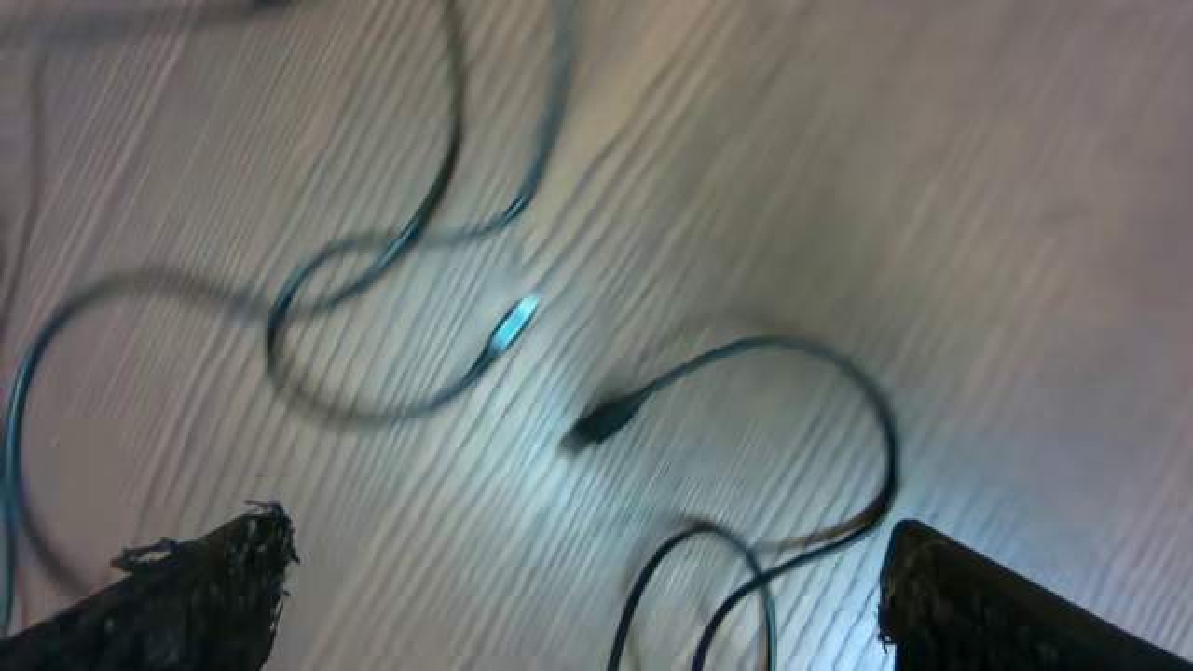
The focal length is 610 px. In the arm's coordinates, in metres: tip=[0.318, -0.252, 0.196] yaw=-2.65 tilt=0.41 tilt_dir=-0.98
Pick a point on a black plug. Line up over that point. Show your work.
Black plug: at (597, 429)
Spot straight below the gripper: (610, 395)
Gap right in the picture ≈ -0.007 m
Gap up in the picture ≈ -0.017 m
Picture right, in the arm's axes = (cos(yaw), sin(yaw)) = (cos(-2.65), sin(-2.65)) = (-0.882, -0.472)
Picture up, in the arm's axes = (-sin(yaw), cos(yaw)) = (0.472, -0.882)
Move = gap right × picture right + gap up × picture up = -0.007 × (-0.882, -0.472) + (-0.017) × (0.472, -0.882) = (-0.002, 0.018) m
New position = tip + move = (0.318, -0.252) + (-0.002, 0.018) = (0.316, -0.234) m
Distance to move = √((-0.002)² + 0.018²) = 0.018 m
Lined up already (within 0.02 m)? 0.018 < 0.02, so yes
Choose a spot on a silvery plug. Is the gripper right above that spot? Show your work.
Silvery plug: at (513, 323)
Spot straight below the gripper: (610, 395)
Gap right in the picture ≈ -0.048 m
Gap up in the picture ≈ 0.035 m
Picture right, in the arm's axes = (cos(yaw), sin(yaw)) = (cos(-2.65), sin(-2.65)) = (-0.882, -0.472)
Picture up, in the arm's axes = (-sin(yaw), cos(yaw)) = (0.472, -0.882)
Move = gap right × picture right + gap up × picture up = -0.048 × (-0.882, -0.472) + 0.035 × (0.472, -0.882) = (0.059, -0.008) m
New position = tip + move = (0.318, -0.252) + (0.059, -0.008) = (0.377, -0.260) m
Distance to move = √(0.059² + (-0.008)²) = 0.060 m
Lined up (within 0.02 m)? 0.060 ≥ 0.02, so no
